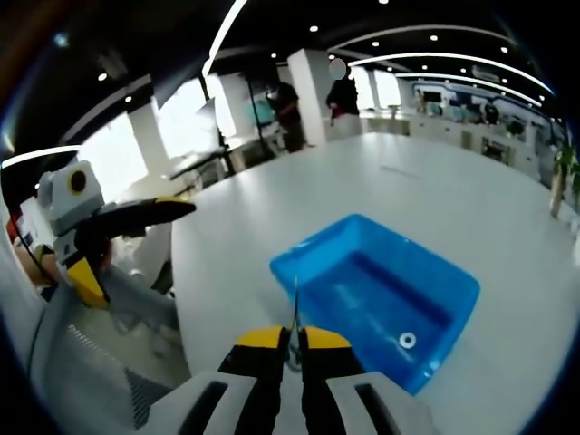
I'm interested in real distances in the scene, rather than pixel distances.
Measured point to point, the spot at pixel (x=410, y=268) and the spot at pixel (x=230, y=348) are 0.206 meters apart.
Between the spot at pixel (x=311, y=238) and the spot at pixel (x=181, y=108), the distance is 4.270 meters.
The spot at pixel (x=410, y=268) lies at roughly 0.169 meters from the camera.
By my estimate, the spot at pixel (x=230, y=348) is 0.170 meters from the camera.
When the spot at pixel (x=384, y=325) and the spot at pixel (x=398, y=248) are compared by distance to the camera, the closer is the spot at pixel (x=384, y=325).
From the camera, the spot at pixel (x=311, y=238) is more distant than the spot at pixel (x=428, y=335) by 0.081 meters.
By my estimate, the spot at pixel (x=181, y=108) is 2.811 meters from the camera.
